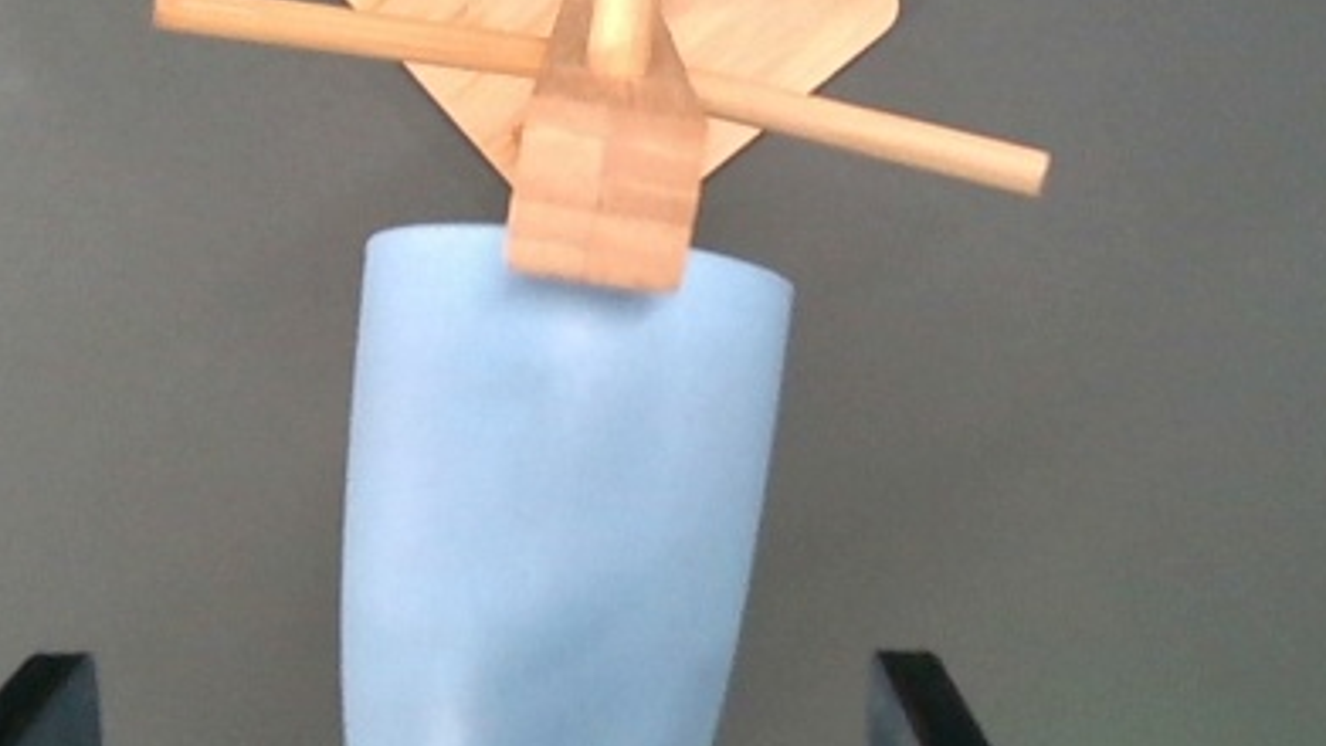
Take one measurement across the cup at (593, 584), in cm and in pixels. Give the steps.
Actual span: about 6.8 cm
Edges: (343, 554), (740, 603)
Apparent span = sqrt((740 - 343)^2 + (603 - 554)^2) = 400 px
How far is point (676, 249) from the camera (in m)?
0.180
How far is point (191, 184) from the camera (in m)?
0.532
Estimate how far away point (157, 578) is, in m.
0.579
